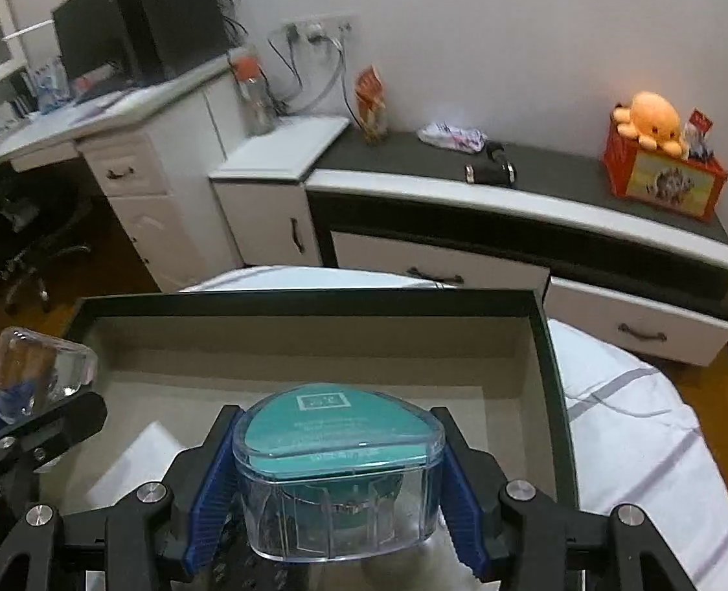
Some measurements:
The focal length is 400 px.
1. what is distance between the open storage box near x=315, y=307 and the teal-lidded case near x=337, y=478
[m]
0.128m
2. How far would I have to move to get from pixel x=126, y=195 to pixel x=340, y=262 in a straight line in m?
0.664m
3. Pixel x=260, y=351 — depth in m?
0.230m
